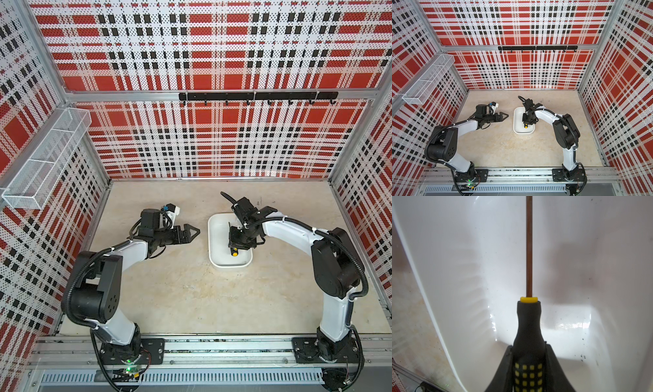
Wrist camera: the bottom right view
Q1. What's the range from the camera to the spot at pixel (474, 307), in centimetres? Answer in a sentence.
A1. The camera is separated from the spot at pixel (474, 307) by 14.3 cm.

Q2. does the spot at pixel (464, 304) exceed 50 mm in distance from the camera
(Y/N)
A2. Y

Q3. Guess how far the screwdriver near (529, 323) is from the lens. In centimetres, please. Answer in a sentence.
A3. Looking through the camera, the screwdriver near (529, 323) is about 8.1 cm away.

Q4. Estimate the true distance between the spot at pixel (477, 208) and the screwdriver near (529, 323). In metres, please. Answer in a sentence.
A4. Going straight from the spot at pixel (477, 208) to the screwdriver near (529, 323) covers 0.126 m.

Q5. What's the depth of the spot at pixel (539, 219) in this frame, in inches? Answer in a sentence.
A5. The distance from the camera to the spot at pixel (539, 219) is 4.0 in.

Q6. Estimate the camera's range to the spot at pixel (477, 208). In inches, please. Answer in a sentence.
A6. From where the picture was taken, the spot at pixel (477, 208) is about 4.7 in away.

